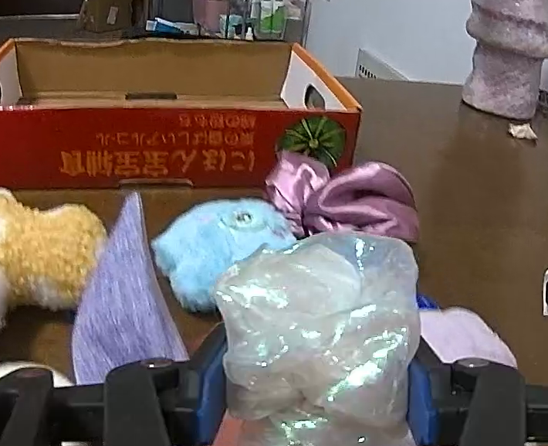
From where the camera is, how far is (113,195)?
1.450 feet

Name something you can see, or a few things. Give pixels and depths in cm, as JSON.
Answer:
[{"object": "red cardboard box", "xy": [155, 135], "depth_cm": 43.1}, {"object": "lilac drawstring pouch", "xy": [124, 290], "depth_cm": 22.2}, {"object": "crumpled iridescent plastic bag", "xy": [321, 344], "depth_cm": 12.3}]

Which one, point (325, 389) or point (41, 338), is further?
point (41, 338)

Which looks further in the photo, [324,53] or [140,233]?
[324,53]

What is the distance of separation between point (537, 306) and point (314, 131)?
219 mm

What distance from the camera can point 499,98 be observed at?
728mm

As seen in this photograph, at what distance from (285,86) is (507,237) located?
328 mm

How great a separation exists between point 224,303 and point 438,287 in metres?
0.279

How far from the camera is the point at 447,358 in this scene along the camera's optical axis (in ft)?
0.813

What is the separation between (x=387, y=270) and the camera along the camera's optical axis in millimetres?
138

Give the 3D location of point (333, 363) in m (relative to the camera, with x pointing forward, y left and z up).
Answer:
(0.121, -0.012, -0.030)

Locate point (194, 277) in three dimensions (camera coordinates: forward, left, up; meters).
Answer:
(0.323, 0.045, -0.031)

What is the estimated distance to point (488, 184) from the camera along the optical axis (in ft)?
1.756

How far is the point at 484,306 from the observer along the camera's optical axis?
0.365 metres

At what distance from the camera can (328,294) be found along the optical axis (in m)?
0.132

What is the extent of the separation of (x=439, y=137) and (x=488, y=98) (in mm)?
159

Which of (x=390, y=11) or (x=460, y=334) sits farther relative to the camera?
(x=390, y=11)

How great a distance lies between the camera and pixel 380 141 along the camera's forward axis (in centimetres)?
60.4
